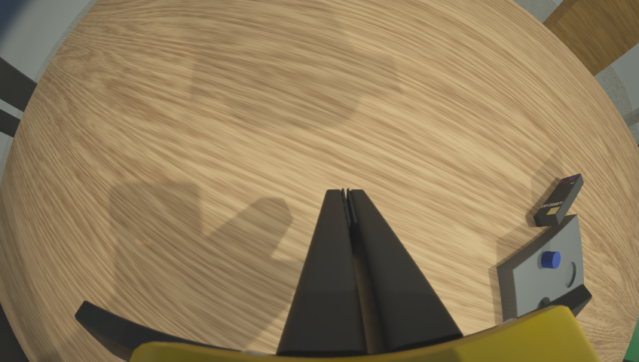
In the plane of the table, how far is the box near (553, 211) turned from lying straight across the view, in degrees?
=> 28°
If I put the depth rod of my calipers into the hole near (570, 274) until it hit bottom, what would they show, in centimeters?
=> 0.3 cm
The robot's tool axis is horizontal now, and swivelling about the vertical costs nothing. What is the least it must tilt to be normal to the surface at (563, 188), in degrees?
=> 0°
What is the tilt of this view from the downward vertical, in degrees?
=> 12°
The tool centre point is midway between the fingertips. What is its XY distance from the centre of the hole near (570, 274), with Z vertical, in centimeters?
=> 21.7 cm
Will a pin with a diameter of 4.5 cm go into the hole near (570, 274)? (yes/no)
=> no
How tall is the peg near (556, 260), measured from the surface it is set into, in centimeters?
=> 1.2 cm
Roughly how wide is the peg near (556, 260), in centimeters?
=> 1.3 cm
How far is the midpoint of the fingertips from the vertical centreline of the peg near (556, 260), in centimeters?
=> 16.5 cm
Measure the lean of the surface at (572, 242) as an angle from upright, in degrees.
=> 90°
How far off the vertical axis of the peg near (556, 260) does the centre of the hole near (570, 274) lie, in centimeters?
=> 5.2 cm
